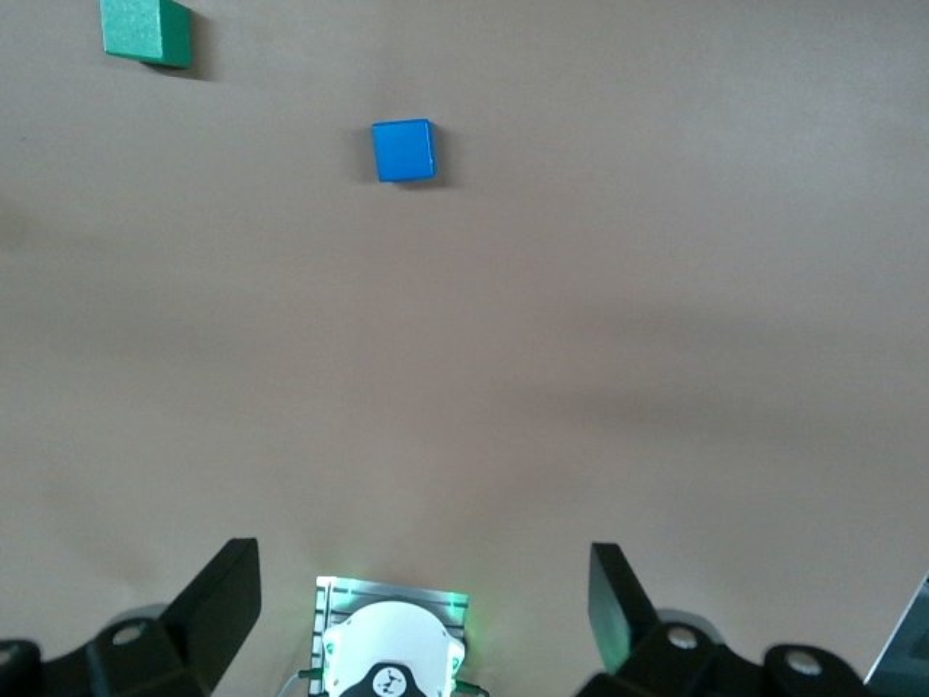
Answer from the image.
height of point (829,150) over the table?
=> It's 0.0 centimeters up.
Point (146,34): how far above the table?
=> Its height is 5.0 centimeters.
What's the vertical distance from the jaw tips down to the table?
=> The drop is 43.7 centimeters.
